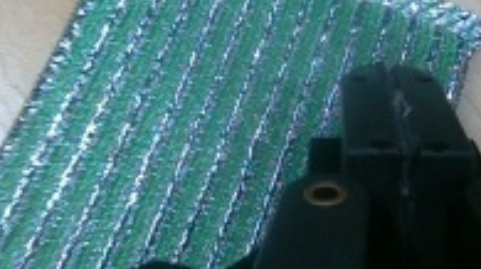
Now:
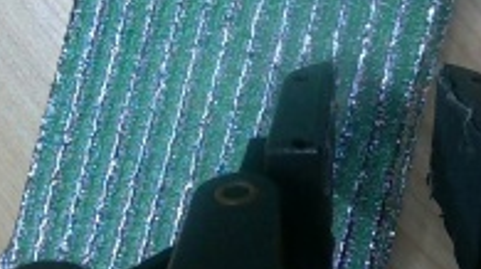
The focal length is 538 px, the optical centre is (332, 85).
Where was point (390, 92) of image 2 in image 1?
moved
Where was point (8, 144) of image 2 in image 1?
out of view
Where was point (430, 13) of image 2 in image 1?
hidden
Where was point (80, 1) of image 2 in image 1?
[32, 96]
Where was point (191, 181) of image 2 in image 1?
out of view
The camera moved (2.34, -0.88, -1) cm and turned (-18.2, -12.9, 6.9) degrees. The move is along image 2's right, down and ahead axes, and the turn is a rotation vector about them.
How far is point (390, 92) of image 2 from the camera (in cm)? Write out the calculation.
Match in image 1: it moved, so can't triangulate
Depth: about 11.5 cm
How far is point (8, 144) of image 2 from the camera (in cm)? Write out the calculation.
Match in image 1: out of view, so can't triangulate
Depth: about 14.2 cm
